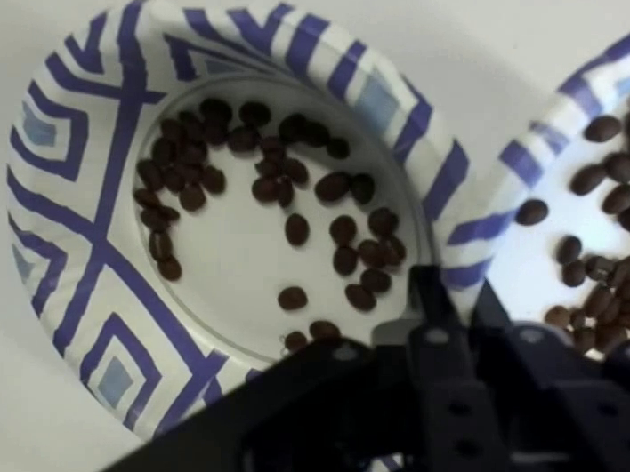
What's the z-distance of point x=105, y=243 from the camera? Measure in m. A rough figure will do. 0.21 m or so.
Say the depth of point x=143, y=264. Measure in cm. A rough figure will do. About 22 cm.
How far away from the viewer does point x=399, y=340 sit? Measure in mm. About 139 mm.
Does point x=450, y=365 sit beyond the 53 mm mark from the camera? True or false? True
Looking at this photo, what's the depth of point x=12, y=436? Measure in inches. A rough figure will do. Looks like 12 in.
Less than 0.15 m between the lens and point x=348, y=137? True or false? False
